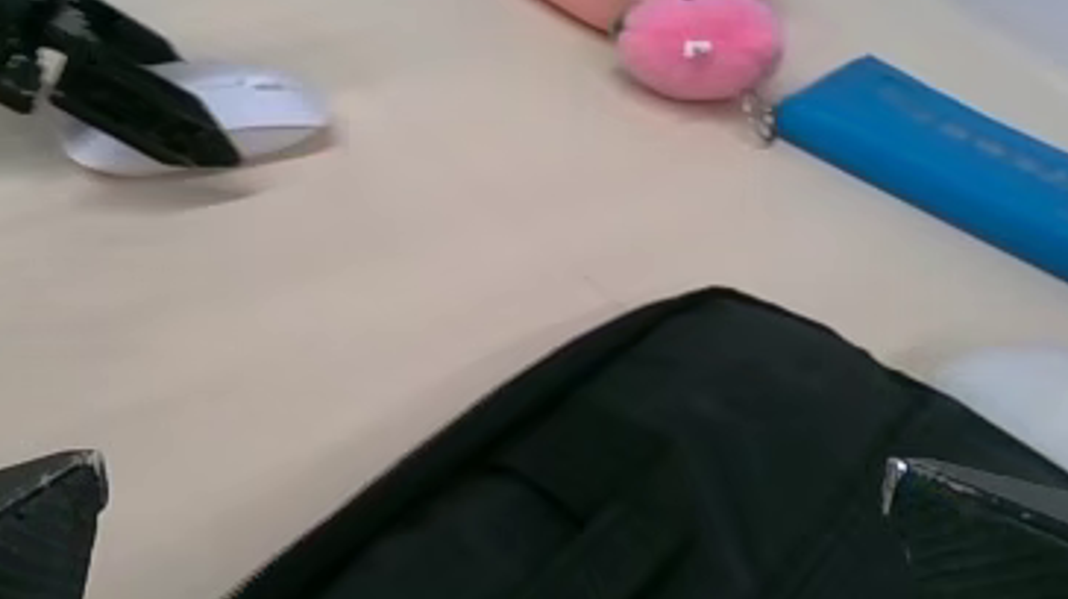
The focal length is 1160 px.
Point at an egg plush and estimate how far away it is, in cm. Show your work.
Location: (699, 42)
Opposite edges: (617, 44), (781, 44)
Span in the image = 781 − 617 = 164 px
Real span ≈ 7.5 cm
Depth = focal length × real span / span in the image = 1160 × 7.5 / 164 = 53.0 cm
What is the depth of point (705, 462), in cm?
31.9
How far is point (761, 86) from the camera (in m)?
0.58
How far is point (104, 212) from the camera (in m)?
0.41
